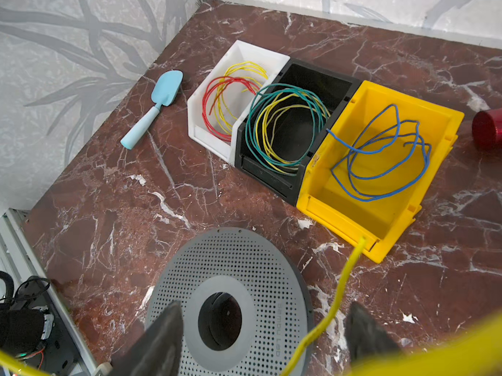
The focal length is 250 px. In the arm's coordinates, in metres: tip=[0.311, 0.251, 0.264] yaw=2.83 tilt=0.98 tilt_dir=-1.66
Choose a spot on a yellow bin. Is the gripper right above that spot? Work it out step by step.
Yellow bin: pixel (378, 219)
Where the gripper would land: (322, 308)
Offset right in the image ≈ 0.086 m
Offset up in the image ≈ 0.099 m
Image right, in the arm's axes = (cos(yaw), sin(yaw)) = (cos(2.83), sin(2.83)) = (-0.952, 0.307)
Image up, in the arm's axes = (-sin(yaw), cos(yaw)) = (-0.307, -0.952)
Move = offset right × image right + offset up × image up = 0.086 × (-0.952, 0.307) + 0.099 × (-0.307, -0.952) = (-0.112, -0.068) m
New position = tip + move = (0.311, 0.251) + (-0.112, -0.068) = (0.199, 0.183) m
Distance to move = √((-0.112)² + (-0.068)²) = 0.131 m
Lined up (within 0.02 m)? 0.131 ≥ 0.02, so no
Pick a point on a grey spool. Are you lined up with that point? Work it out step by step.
Grey spool: pixel (228, 263)
Where the gripper would land: (322, 308)
Offset right in the image ≈ -0.101 m
Offset up in the image ≈ 0.046 m
Image right, in the arm's axes = (cos(yaw), sin(yaw)) = (cos(2.83), sin(2.83)) = (-0.952, 0.307)
Image up, in the arm's axes = (-sin(yaw), cos(yaw)) = (-0.307, -0.952)
Move = offset right × image right + offset up × image up = -0.101 × (-0.952, 0.307) + 0.046 × (-0.307, -0.952) = (0.082, -0.075) m
New position = tip + move = (0.311, 0.251) + (0.082, -0.075) = (0.393, 0.176) m
Distance to move = √(0.082² + (-0.075)²) = 0.111 m
Lined up (within 0.02 m)? 0.111 ≥ 0.02, so no
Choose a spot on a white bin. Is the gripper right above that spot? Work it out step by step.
White bin: pixel (242, 52)
Where the gripper would land: (322, 308)
Offset right in the image ≈ -0.089 m
Offset up in the image ≈ 0.387 m
Image right, in the arm's axes = (cos(yaw), sin(yaw)) = (cos(2.83), sin(2.83)) = (-0.952, 0.307)
Image up, in the arm's axes = (-sin(yaw), cos(yaw)) = (-0.307, -0.952)
Move = offset right × image right + offset up × image up = -0.089 × (-0.952, 0.307) + 0.387 × (-0.307, -0.952) = (-0.034, -0.396) m
New position = tip + move = (0.311, 0.251) + (-0.034, -0.396) = (0.277, -0.145) m
Distance to move = √((-0.034)² + (-0.396)²) = 0.397 m
Lined up (within 0.02 m)? 0.397 ≥ 0.02, so no
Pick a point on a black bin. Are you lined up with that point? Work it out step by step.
Black bin: pixel (334, 86)
Where the gripper would land: (322, 308)
Offset right in the image ≈ 0.056 m
Offset up in the image ≈ 0.272 m
Image right, in the arm's axes = (cos(yaw), sin(yaw)) = (cos(2.83), sin(2.83)) = (-0.952, 0.307)
Image up, in the arm's axes = (-sin(yaw), cos(yaw)) = (-0.307, -0.952)
Move = offset right × image right + offset up × image up = 0.056 × (-0.952, 0.307) + 0.272 × (-0.307, -0.952) = (-0.137, -0.242) m
New position = tip + move = (0.311, 0.251) + (-0.137, -0.242) = (0.174, 0.009) m
Distance to move = √((-0.137)² + (-0.242)²) = 0.278 m
Lined up (within 0.02 m)? 0.278 ≥ 0.02, so no
